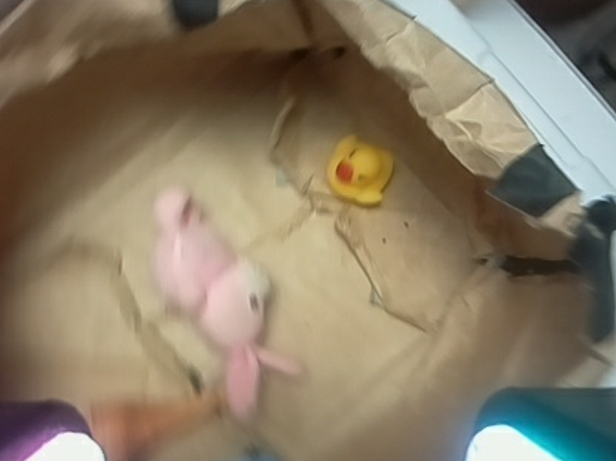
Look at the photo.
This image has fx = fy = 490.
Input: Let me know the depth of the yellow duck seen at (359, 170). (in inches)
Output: Looking through the camera, the yellow duck seen at (359, 170) is about 9.4 in away.
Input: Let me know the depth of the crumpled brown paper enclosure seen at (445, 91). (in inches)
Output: Looking through the camera, the crumpled brown paper enclosure seen at (445, 91) is about 6.6 in away.
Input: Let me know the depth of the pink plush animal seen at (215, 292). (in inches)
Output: Looking through the camera, the pink plush animal seen at (215, 292) is about 8.5 in away.
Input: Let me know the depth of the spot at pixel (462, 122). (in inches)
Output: Looking through the camera, the spot at pixel (462, 122) is about 6.7 in away.
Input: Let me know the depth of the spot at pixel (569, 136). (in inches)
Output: Looking through the camera, the spot at pixel (569, 136) is about 11.2 in away.
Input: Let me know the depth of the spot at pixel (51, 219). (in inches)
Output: Looking through the camera, the spot at pixel (51, 219) is about 9.3 in away.
